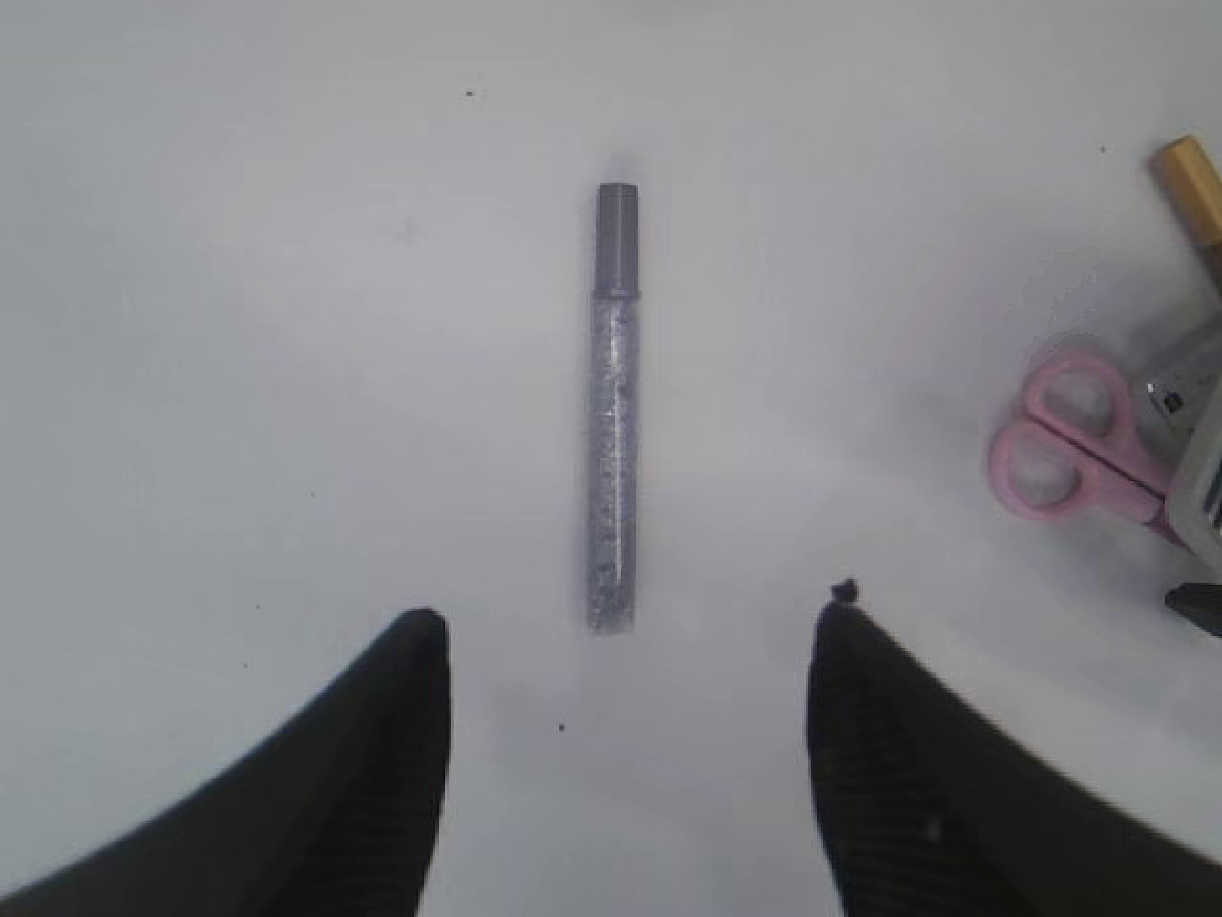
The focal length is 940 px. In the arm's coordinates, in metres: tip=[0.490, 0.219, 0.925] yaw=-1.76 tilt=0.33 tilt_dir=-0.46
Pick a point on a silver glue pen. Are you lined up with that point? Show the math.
Silver glue pen: at (611, 409)
Spot straight below the gripper: (573, 522)
Gap right in the image ≈ 0.011 m
Gap up in the image ≈ 0.034 m
Image right, in the arm's axes = (cos(yaw), sin(yaw)) = (cos(-1.76), sin(-1.76)) = (-0.188, -0.982)
Image up, in the arm's axes = (-sin(yaw), cos(yaw)) = (0.982, -0.188)
Move = gap right × image right + gap up × image up = 0.011 × (-0.188, -0.982) + 0.034 × (0.982, -0.188) = (0.031, -0.017) m
Target = tip + move = (0.490, 0.219) + (0.031, -0.017) = (0.521, 0.202) m
Length of the move = √(0.031² + (-0.017)²) = 0.035 m
Lined up (within 0.02 m)? 0.035 ≥ 0.02, so no
